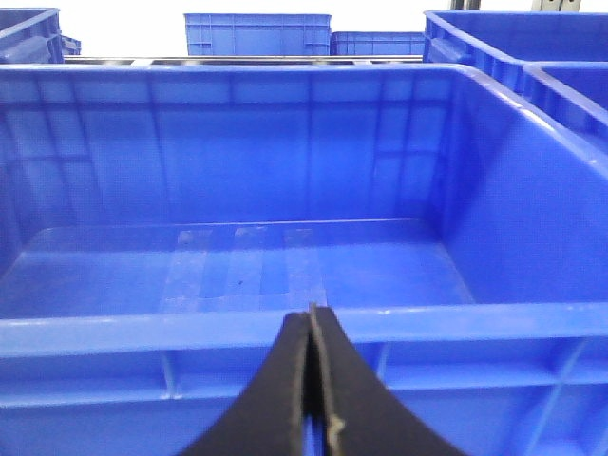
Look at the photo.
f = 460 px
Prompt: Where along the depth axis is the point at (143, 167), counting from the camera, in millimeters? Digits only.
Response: 429

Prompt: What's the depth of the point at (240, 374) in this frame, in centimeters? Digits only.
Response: 15.7

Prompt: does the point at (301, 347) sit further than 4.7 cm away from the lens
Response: Yes.

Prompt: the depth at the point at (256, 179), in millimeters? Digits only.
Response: 440

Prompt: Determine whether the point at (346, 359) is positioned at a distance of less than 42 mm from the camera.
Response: No.

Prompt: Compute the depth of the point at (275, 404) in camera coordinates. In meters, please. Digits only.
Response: 0.075

